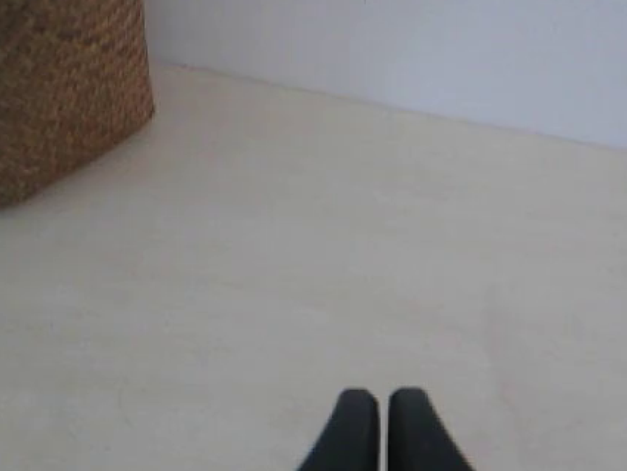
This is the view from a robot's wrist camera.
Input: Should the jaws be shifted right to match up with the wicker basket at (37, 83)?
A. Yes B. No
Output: B
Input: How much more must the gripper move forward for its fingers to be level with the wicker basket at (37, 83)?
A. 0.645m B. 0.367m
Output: B
